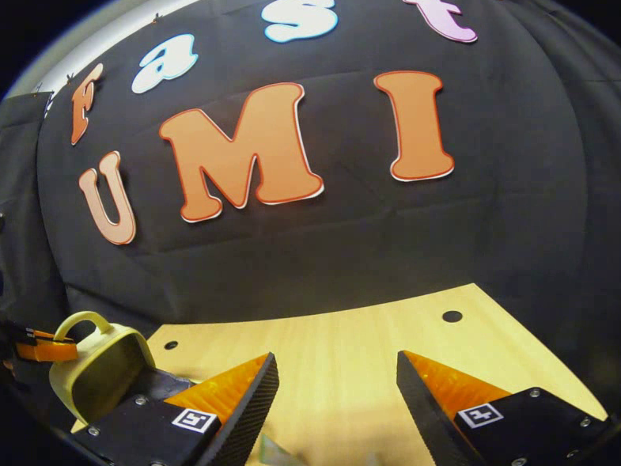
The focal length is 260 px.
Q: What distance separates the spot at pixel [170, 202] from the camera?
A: 57.7 centimetres
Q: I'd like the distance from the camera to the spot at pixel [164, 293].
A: 71.3 centimetres
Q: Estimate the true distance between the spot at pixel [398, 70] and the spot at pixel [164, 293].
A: 95.2 centimetres
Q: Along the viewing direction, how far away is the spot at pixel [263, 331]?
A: 66.4 centimetres
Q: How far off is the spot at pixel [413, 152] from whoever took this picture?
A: 51.0 centimetres
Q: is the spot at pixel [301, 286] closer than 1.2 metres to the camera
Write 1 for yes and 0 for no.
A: 1
